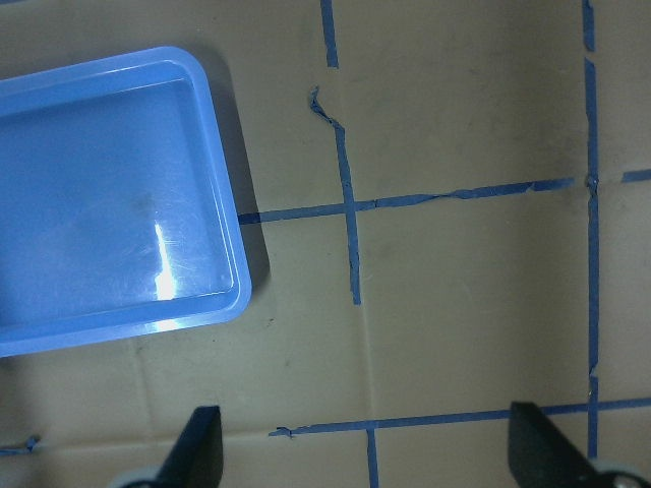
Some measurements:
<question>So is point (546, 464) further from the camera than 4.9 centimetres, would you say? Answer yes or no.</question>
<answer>yes</answer>
